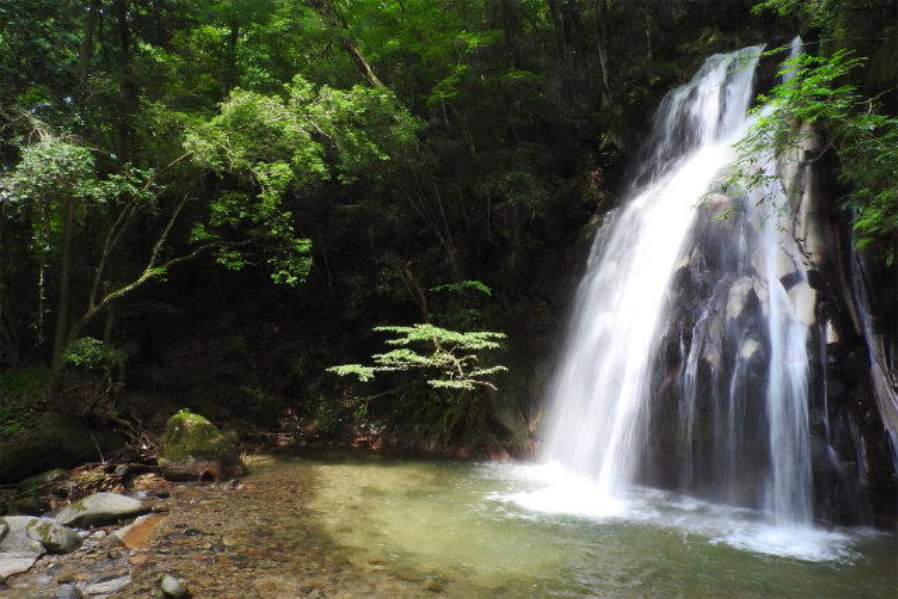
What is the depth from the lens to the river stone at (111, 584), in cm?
379.5
